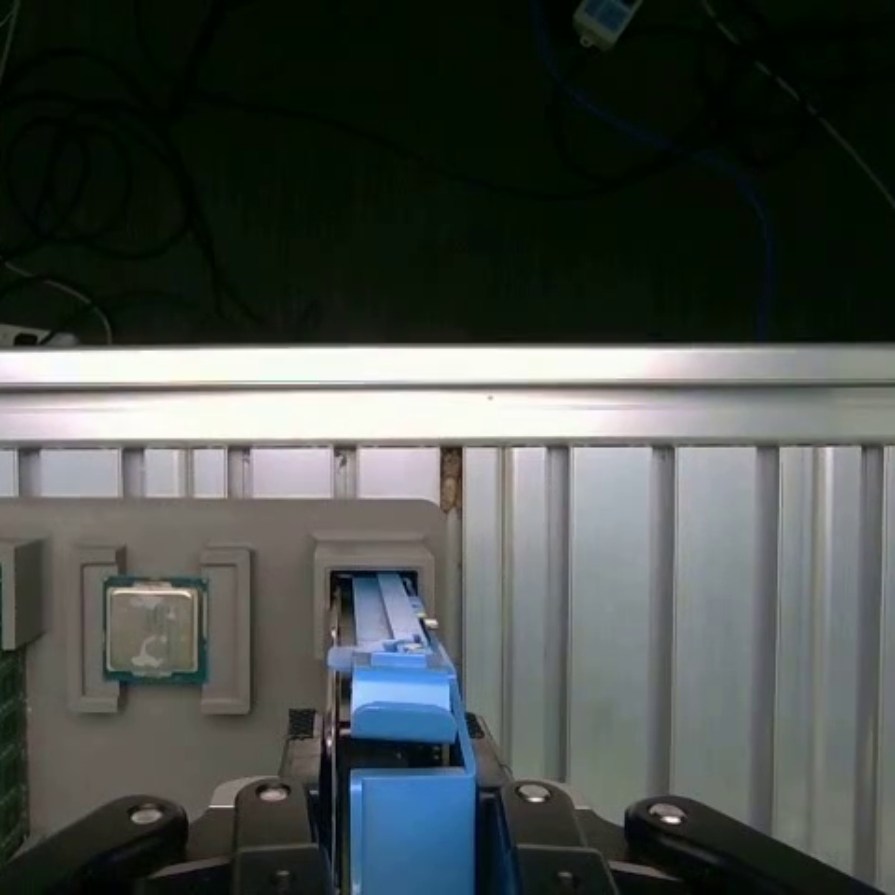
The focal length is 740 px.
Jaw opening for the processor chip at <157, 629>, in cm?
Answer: 4 cm
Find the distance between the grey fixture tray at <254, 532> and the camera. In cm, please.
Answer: 27 cm
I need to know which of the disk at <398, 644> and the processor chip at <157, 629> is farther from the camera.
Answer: The processor chip
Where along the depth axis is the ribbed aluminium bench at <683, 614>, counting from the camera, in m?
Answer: 0.28 m
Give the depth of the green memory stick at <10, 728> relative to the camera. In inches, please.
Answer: 10 in
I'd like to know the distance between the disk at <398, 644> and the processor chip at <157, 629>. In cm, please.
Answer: 12 cm
